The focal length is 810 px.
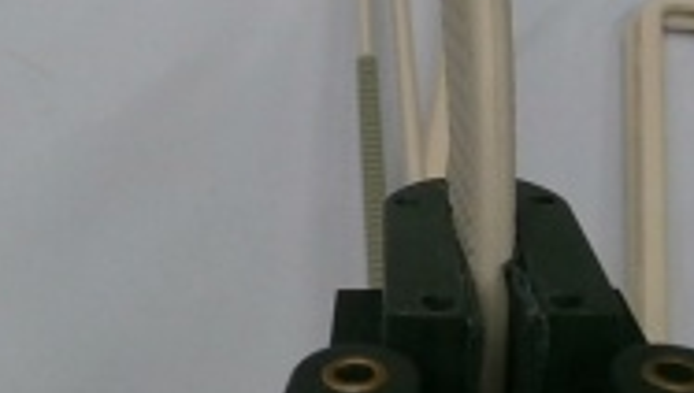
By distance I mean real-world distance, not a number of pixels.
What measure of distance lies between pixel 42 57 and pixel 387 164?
122mm

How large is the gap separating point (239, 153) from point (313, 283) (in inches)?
1.92

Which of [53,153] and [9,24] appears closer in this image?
[53,153]

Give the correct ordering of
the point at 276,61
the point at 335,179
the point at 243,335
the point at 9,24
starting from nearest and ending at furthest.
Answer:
the point at 243,335 < the point at 335,179 < the point at 276,61 < the point at 9,24

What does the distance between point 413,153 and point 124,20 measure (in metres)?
0.114

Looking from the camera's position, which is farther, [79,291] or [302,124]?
[302,124]

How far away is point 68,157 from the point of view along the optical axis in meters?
0.241

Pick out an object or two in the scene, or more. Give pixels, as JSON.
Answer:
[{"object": "ribbed cream bar", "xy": [469, 72]}]

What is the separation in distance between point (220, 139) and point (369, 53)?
5.3 cm

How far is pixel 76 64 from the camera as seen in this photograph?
26.2 centimetres

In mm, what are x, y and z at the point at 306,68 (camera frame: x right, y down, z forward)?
(-12, -40, 250)

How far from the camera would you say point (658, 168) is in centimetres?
21.4

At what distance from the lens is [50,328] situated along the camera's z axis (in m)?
0.211

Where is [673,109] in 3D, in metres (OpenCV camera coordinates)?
(0.094, -0.025, 0.227)

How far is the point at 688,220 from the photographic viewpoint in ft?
0.680

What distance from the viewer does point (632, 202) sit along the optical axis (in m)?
0.211

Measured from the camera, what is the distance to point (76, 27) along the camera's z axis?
271 mm

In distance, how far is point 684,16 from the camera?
0.796ft
